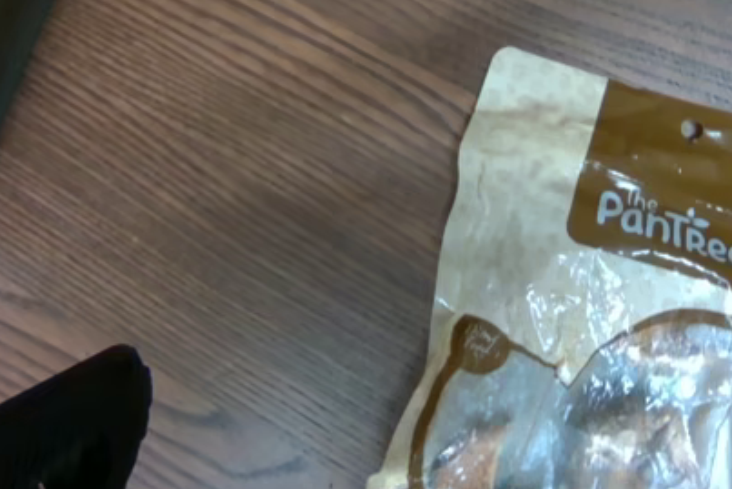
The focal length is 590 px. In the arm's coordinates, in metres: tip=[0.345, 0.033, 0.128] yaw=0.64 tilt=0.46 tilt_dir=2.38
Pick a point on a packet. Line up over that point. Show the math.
Packet: pixel (672, 235)
Where the gripper would land: (474, 266)
Offset right in the picture ≈ 0.066 m
Offset up in the picture ≈ 0.013 m
Picture right, in the arm's axes = (cos(yaw), sin(yaw)) = (cos(0.64), sin(0.64)) = (0.802, 0.597)
Picture up, in the arm's axes = (-sin(yaw), cos(yaw)) = (-0.597, 0.802)
Move = offset right · picture right + offset up · picture up = 0.066 · (0.802, 0.597) + 0.013 · (-0.597, 0.802) = (0.045, 0.050) m
New position = tip + move = (0.345, 0.033) + (0.045, 0.050) = (0.390, 0.083) m
Length of the move = √(0.045² + 0.050²) = 0.067 m
Already lined up (within 0.02 m)? 0.067 ≥ 0.02, so no
